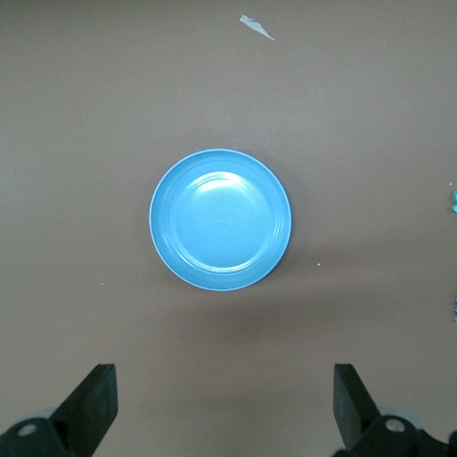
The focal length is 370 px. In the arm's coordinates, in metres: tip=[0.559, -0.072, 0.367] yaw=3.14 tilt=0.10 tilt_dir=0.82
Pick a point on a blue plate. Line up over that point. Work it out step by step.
Blue plate: pixel (220, 219)
Where the gripper would land: (260, 234)
Offset right in the picture ≈ -0.057 m
Offset up in the picture ≈ 0.022 m
Picture right, in the arm's axes = (cos(yaw), sin(yaw)) = (cos(3.14), sin(3.14)) = (-1.000, 0.002)
Picture up, in the arm's axes = (-sin(yaw), cos(yaw)) = (-0.002, -1.000)
Move = offset right × picture right + offset up × picture up = -0.057 × (-1.000, 0.002) + 0.022 × (-0.002, -1.000) = (0.057, -0.022) m
New position = tip + move = (0.559, -0.072) + (0.057, -0.022) = (0.616, -0.094) m
Length of the move = √(0.057² + (-0.022)²) = 0.061 m
Lined up before moving (within 0.02 m)? 0.061 ≥ 0.02, so no
